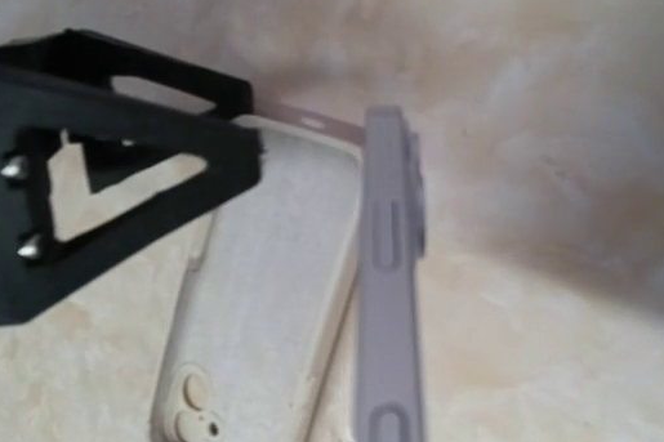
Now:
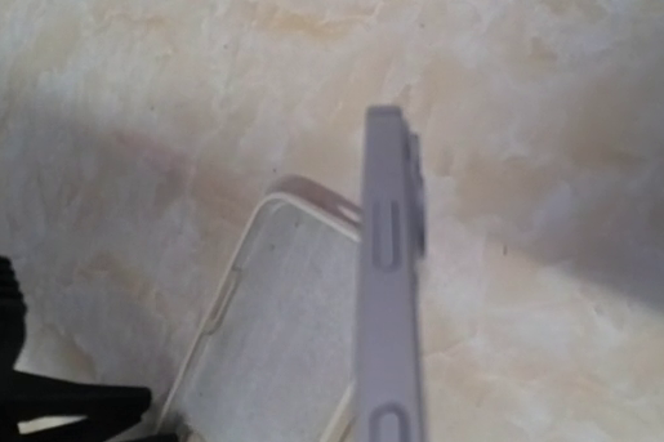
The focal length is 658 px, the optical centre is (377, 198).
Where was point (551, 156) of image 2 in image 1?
[501, 36]
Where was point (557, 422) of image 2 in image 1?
[536, 294]
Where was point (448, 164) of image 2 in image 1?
[404, 61]
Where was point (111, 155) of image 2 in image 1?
hidden
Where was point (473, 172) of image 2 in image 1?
[429, 64]
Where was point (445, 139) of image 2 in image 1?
[399, 38]
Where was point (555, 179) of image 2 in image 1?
[507, 57]
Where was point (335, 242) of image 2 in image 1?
[305, 155]
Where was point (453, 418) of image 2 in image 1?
[433, 307]
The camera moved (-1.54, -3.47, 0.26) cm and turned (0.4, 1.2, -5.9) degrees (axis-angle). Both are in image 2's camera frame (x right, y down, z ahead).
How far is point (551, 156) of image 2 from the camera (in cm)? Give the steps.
Same point in image 1: (501, 36)
Lens distortion: small
Without the rotation = (501, 36) rotated by (-0.4, -1.2, 5.9) degrees = (502, 54)
Parallax in y = 54 − 156 = -102 px
Pixels from centre = 54 − 198 = -144 px
Depth = (focal length × move down − pixels from centre × move ahead) / parallax = (658 × (-3.47) − (-144) × 0.26) / (-102) = (-2283.26 − (-37.44)) / (-102) = -2245.82 / (-102) = 22.0 cm
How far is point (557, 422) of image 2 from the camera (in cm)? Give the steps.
Same point in image 1: (536, 294)
Lens distortion: too large to triangulate
Estimated depth ≈ 19.9 cm
